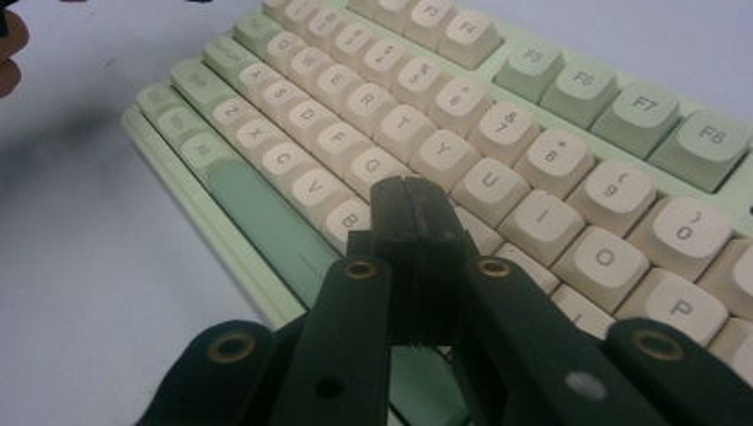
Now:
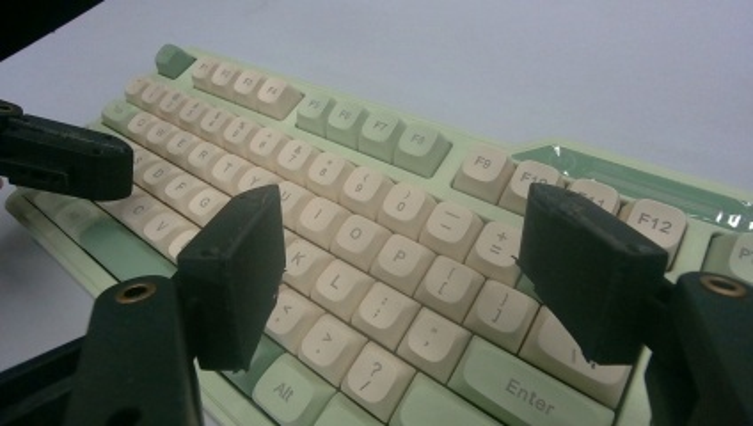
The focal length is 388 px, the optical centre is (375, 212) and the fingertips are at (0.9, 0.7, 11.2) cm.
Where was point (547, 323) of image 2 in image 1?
out of view
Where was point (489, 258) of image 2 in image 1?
out of view
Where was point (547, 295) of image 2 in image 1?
out of view
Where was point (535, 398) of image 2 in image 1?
out of view
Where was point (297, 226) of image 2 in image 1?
[505, 225]
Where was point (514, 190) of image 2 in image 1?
out of view
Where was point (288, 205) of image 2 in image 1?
[496, 192]
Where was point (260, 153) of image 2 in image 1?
[451, 112]
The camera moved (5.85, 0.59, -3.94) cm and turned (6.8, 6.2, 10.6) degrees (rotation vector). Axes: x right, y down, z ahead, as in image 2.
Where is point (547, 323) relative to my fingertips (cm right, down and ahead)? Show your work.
Match in image 1: out of view, so can't triangulate
Depth ≈ 11.3 cm
Right of the camera = (x - centre x) × depth / focal length = (547 - 375) × 11.3 / 388 = 5.0 cm
Down from the camera = (y - centre y) × depth / focal length = (323 - 212) × 11.3 / 388 = 3.2 cm
Offset = (right, down, depth) - fingertips = (5.0, 3.2, 11.3) - (0.9, 0.7, 11.2) = (4.1, 2.5, 0.1) cm
Would closing now pinch that exact spot? no
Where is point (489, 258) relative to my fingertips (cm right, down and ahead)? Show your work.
Match in image 1: out of view, so can't triangulate
Depth ≈ 12.6 cm
Right of the camera = (x - centre x) × depth / focal length = (489 - 375) × 12.6 / 388 = 3.7 cm
Down from the camera = (y - centre y) × depth / focal length = (258 - 212) × 12.6 / 388 = 1.5 cm
Offset = (right, down, depth) - fingertips = (3.7, 1.5, 12.6) - (0.9, 0.7, 11.2) = (2.8, 0.8, 1.4) cm
Would closing now pinch that exact spot? maybe
